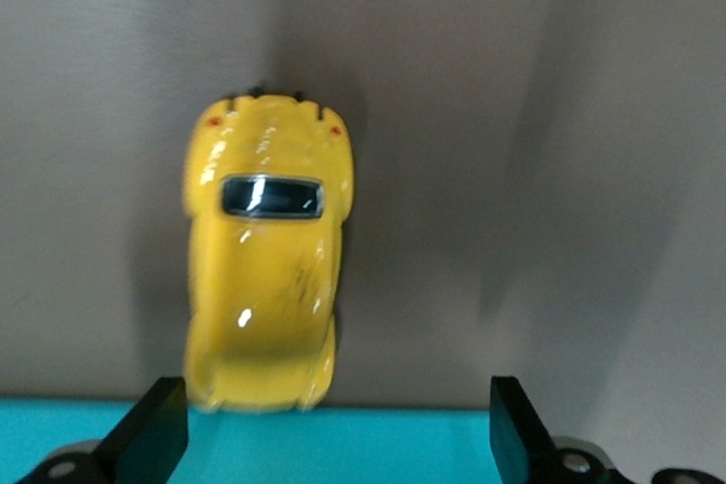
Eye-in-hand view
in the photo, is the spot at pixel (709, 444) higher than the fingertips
No.
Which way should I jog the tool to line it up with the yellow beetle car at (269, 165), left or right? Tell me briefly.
To reach the yellow beetle car at (269, 165), the hand has to go left.
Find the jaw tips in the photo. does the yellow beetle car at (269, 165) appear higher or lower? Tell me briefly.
The yellow beetle car at (269, 165) is higher in the photo.
